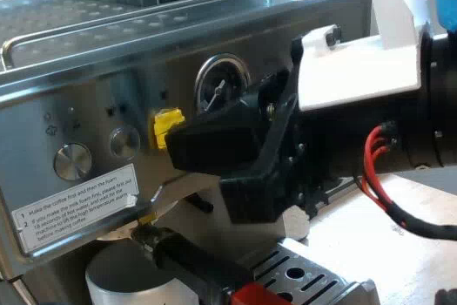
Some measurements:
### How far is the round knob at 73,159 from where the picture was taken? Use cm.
The round knob at 73,159 sits 27.2 centimeters from the camera.

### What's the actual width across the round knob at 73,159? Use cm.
The span of the round knob at 73,159 from edge to edge is 1.9 centimeters.

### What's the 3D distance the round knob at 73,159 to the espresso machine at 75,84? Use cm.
The distance separating the round knob at 73,159 and the espresso machine at 75,84 is roughly 3.7 centimeters.

